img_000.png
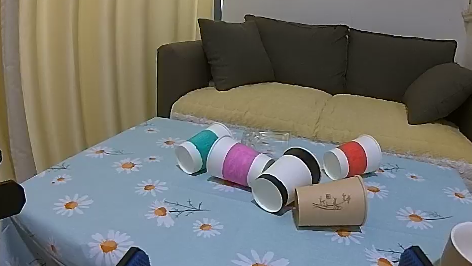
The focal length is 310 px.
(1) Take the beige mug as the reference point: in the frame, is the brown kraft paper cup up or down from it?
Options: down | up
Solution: up
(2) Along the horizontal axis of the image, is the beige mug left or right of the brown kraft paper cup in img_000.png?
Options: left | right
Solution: right
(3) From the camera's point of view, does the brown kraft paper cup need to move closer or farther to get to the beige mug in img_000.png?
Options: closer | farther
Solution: closer
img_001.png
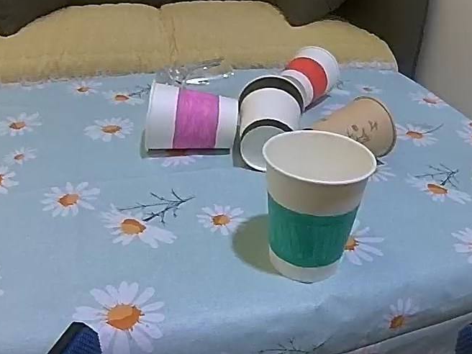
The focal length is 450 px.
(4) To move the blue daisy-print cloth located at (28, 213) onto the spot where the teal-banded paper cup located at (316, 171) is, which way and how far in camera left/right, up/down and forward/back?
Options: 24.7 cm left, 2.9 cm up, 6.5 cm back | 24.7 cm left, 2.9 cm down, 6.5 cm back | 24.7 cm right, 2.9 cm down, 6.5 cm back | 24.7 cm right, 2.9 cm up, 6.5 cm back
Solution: 24.7 cm right, 2.9 cm up, 6.5 cm back
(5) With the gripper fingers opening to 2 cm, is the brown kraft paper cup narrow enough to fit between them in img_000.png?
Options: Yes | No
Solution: No
